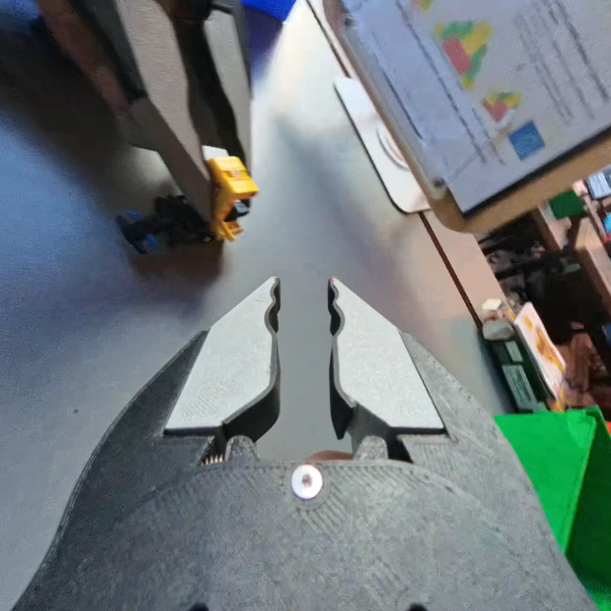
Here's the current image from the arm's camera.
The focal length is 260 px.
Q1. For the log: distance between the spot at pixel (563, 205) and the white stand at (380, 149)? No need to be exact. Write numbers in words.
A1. one hundred fifty-eight centimetres

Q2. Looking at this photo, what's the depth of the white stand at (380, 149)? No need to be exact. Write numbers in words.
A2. thirty-nine centimetres

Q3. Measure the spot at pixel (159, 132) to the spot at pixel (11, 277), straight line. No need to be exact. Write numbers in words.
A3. ten centimetres

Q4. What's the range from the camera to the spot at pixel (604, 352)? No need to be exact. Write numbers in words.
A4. one hundred forty centimetres

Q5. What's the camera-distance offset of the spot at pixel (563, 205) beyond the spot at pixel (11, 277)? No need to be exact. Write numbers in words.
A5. one hundred twenty-one centimetres

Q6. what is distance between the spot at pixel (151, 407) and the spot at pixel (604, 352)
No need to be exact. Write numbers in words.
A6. two hundred fifteen centimetres

